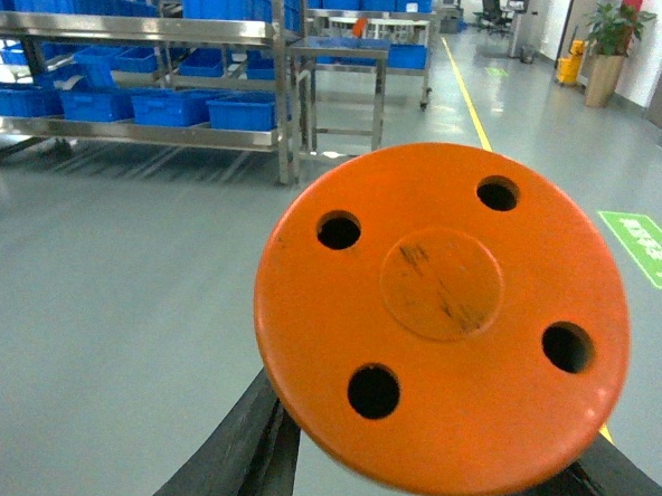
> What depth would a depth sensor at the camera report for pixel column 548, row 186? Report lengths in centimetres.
It's roughly 7.5 centimetres from the lens.
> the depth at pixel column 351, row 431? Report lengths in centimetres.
It's roughly 7.0 centimetres from the lens.
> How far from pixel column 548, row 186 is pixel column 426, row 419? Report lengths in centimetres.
Just about 4.4 centimetres.
